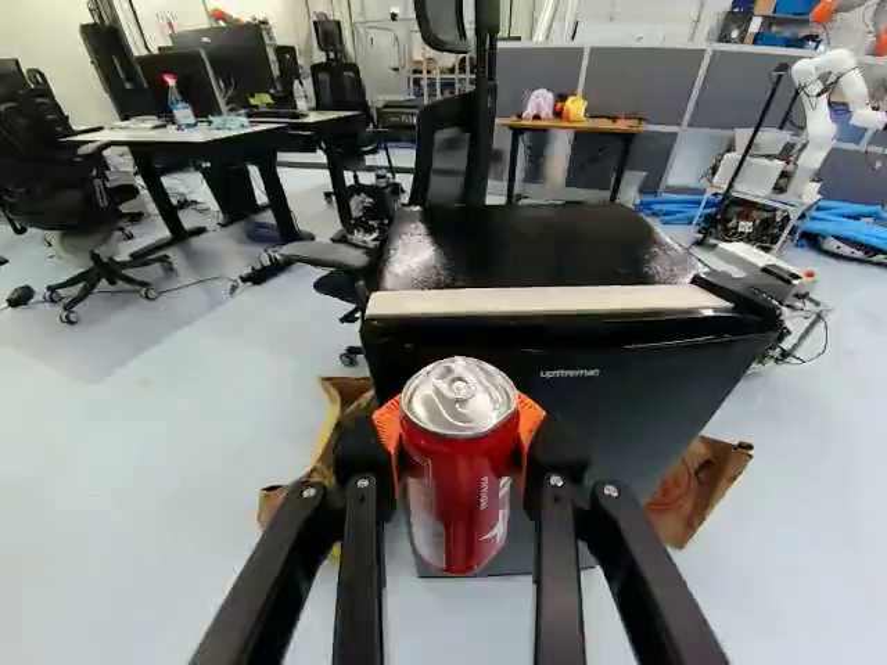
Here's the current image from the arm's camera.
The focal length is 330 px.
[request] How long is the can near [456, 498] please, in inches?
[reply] 4.6
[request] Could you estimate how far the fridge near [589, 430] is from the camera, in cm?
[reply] 45.5
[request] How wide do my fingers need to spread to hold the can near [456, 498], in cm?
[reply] 4.8
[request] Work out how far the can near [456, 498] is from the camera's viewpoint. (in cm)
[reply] 15.1
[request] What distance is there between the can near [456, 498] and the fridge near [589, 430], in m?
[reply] 0.356
